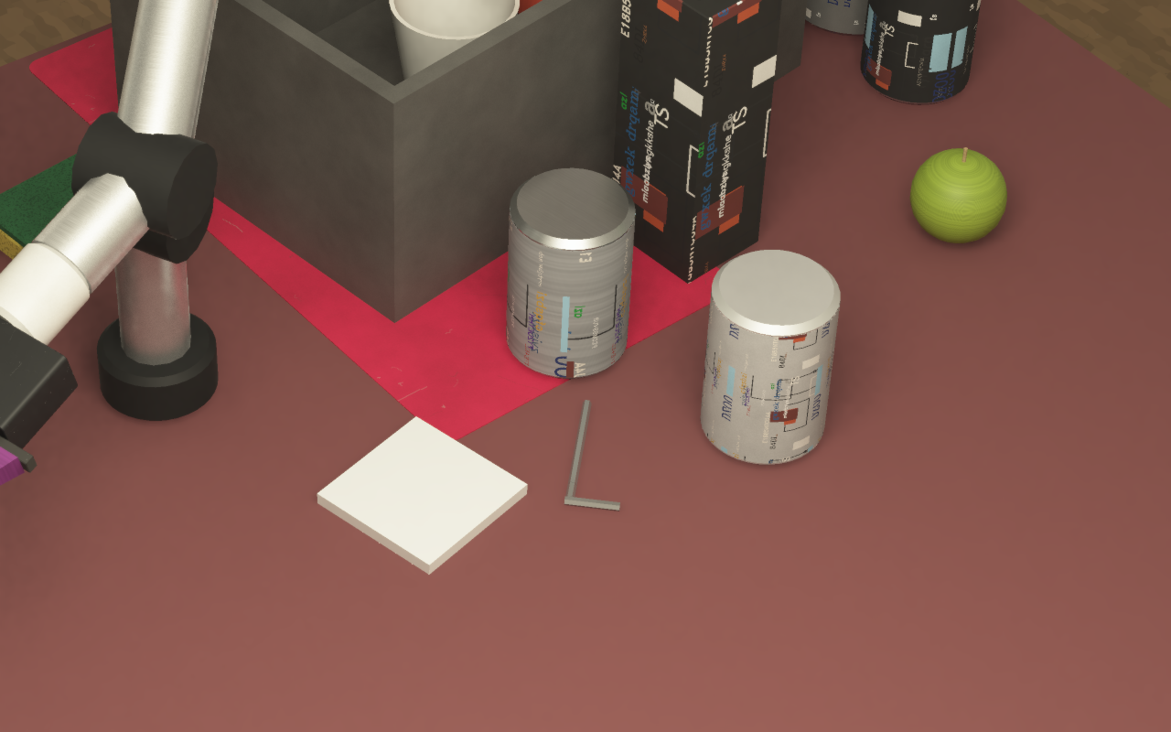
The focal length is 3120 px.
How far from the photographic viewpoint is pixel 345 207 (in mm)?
1891

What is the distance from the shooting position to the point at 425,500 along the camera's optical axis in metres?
1.79

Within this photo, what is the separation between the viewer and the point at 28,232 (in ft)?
6.32

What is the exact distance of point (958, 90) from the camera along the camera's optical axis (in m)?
2.10

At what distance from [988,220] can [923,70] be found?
0.15 metres

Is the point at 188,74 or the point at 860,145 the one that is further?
the point at 860,145

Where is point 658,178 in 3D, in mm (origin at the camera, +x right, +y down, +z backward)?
(45, -115, -1923)

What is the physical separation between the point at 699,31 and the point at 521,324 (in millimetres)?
204

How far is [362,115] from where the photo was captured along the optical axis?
6.000ft

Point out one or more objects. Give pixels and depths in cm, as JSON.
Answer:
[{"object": "hex key", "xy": [576, 465], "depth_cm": 182.4}, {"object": "can", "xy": [768, 356], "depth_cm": 177.3}]

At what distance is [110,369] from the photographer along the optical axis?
1.83 meters

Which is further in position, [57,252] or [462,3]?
[462,3]

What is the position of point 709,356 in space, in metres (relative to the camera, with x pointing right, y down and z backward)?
(0.072, -0.006, -1.810)

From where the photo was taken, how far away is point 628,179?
194.8 centimetres

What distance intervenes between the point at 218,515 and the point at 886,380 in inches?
16.30

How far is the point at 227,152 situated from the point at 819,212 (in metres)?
0.38

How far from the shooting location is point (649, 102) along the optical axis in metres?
1.89
